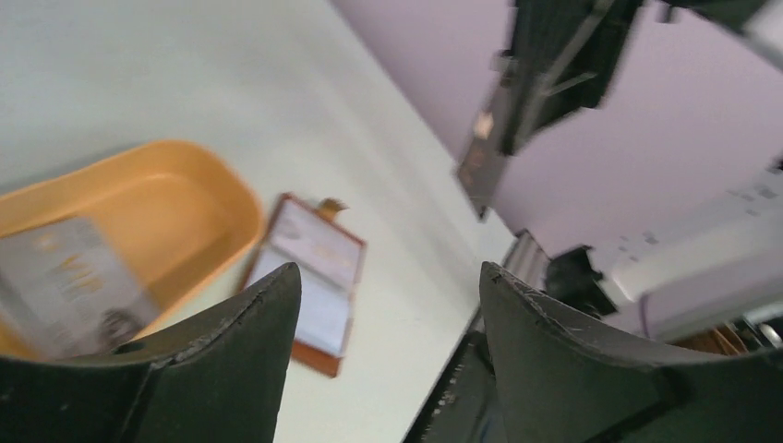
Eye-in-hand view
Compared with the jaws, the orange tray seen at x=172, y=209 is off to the left.
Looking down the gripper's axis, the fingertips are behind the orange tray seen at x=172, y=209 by 12.2 cm.
